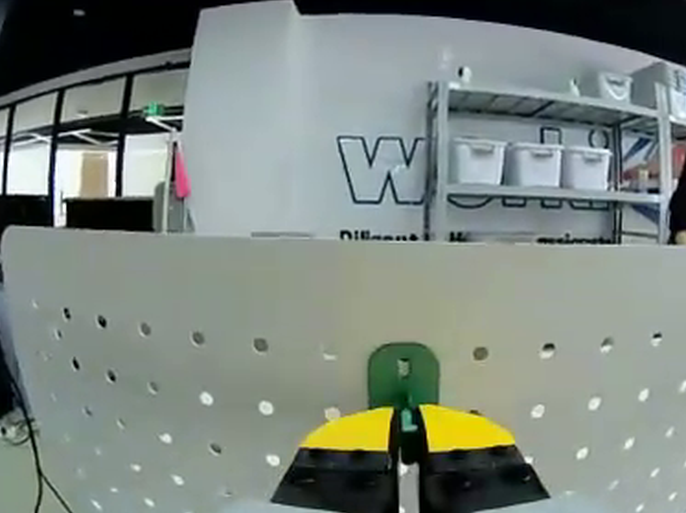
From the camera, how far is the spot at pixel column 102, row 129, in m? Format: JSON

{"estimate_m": 3.23}

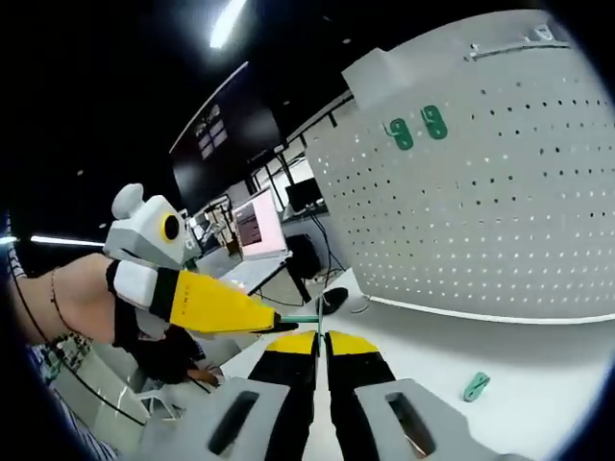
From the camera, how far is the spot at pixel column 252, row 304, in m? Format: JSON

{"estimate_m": 0.10}

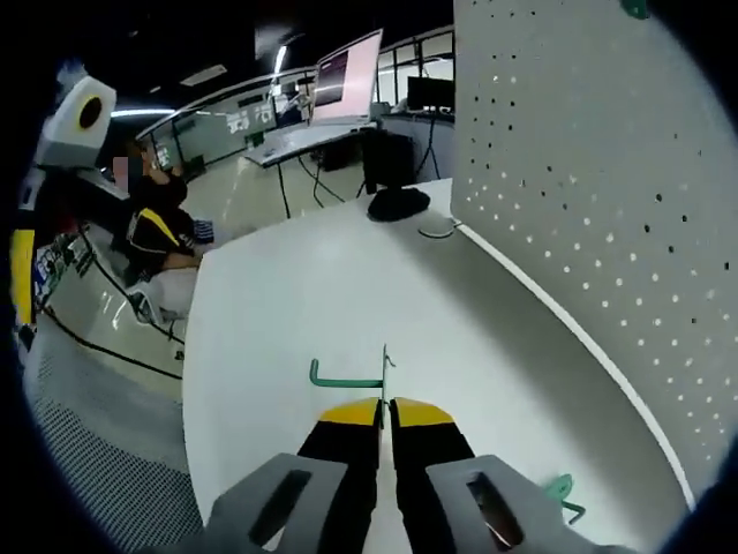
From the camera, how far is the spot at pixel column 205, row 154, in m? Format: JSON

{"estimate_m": 4.00}

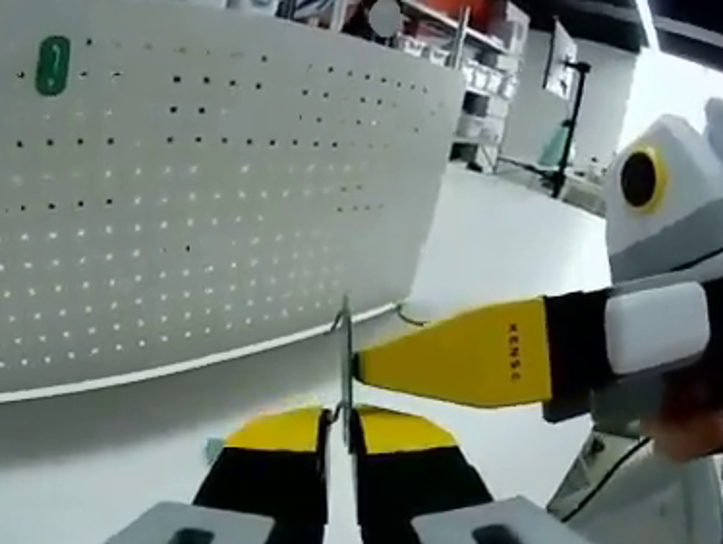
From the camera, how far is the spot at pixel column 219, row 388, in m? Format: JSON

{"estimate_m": 0.42}

